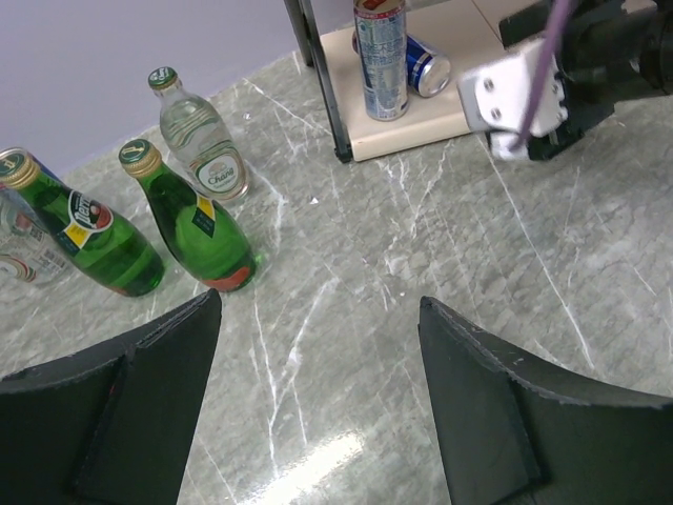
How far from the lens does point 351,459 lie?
13.47 inches

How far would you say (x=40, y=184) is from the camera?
33.8cm

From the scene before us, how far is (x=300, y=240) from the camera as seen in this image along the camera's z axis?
46.6cm

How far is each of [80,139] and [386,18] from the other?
0.464 m

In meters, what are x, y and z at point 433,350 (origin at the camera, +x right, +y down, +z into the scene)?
(0.031, 0.030, 0.128)

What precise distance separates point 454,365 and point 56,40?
0.609 m

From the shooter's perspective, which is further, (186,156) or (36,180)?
(186,156)

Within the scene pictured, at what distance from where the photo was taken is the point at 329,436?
0.355 meters

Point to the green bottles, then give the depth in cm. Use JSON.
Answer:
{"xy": [200, 225], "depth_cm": 35.8}

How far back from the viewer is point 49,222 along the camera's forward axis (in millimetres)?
359

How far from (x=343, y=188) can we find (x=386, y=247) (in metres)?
0.099

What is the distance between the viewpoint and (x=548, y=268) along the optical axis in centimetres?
39.6

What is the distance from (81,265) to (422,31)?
0.530 metres

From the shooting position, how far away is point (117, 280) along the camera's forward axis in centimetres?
42.5

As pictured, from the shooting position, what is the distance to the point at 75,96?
0.547m

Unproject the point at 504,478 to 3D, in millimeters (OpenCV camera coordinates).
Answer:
(31, 41, 75)

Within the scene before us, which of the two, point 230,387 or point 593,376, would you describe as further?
point 230,387
